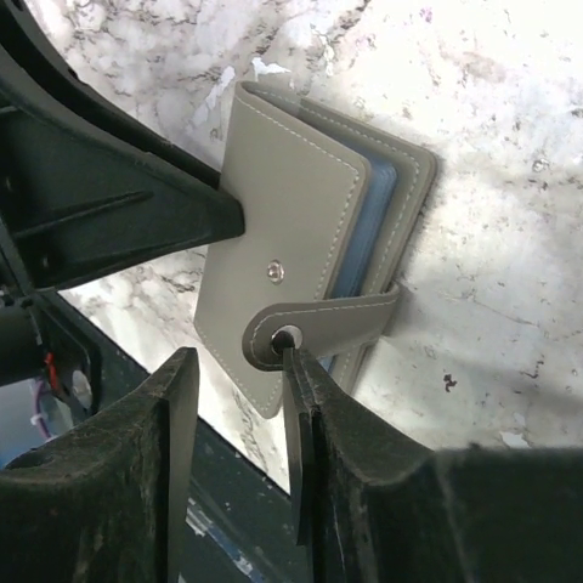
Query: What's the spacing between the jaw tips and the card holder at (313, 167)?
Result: The fingertips are 6.3 cm from the card holder at (313, 167).
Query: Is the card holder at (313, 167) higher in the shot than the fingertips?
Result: Yes.
